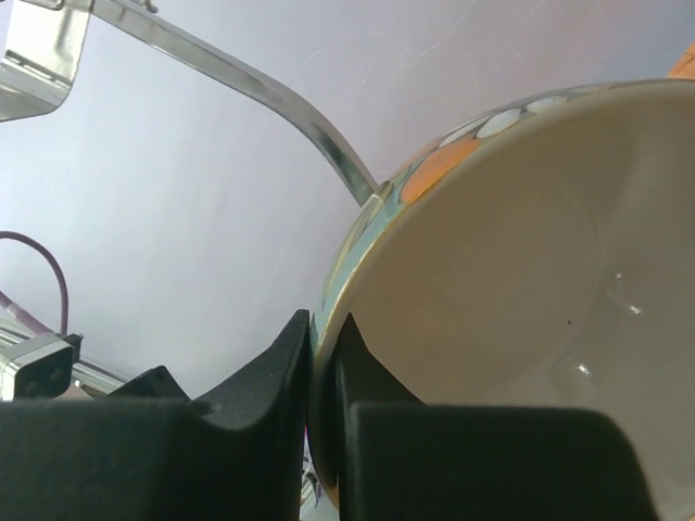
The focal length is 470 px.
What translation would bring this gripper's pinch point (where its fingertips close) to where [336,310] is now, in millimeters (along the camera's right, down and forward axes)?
(4, -8, -46)

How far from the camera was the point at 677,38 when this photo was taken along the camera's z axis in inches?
16.80

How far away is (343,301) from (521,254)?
0.314 ft

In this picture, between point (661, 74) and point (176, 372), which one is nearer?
point (661, 74)

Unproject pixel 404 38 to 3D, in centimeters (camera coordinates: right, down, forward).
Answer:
(5.8, -22.4, 46.9)

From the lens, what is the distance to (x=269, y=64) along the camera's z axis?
1.649 feet

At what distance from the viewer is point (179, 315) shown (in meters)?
0.693

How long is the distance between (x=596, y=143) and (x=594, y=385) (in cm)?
9.9

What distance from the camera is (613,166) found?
0.479 ft

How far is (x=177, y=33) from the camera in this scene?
19.5cm

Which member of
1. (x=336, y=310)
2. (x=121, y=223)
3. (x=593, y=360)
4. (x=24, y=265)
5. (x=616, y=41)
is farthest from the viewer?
(x=24, y=265)

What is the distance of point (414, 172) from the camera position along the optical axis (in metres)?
0.110

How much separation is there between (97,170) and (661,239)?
62.0 cm

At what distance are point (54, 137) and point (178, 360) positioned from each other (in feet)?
1.197

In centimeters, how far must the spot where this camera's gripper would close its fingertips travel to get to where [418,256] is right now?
3.8

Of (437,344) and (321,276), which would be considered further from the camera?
(321,276)

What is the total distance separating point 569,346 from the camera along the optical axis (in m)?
0.189

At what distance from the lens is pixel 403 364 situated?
0.568 feet

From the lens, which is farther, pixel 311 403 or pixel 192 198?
pixel 192 198

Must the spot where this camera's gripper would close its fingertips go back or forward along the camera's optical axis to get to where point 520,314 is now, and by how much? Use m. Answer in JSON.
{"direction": "forward", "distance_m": 0.034}

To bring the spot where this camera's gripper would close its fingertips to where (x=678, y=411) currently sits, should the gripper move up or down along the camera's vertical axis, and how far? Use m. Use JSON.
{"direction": "down", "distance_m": 0.036}

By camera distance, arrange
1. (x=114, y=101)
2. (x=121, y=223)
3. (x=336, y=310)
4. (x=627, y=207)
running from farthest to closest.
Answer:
(x=121, y=223), (x=114, y=101), (x=627, y=207), (x=336, y=310)

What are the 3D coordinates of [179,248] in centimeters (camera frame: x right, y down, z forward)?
(-23.0, -1.7, 63.7)

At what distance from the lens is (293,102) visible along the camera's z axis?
0.199 metres

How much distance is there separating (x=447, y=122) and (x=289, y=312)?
33.4 centimetres

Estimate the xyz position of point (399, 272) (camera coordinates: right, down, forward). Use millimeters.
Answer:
(17, 4, 159)

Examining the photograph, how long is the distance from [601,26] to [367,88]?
0.229 meters
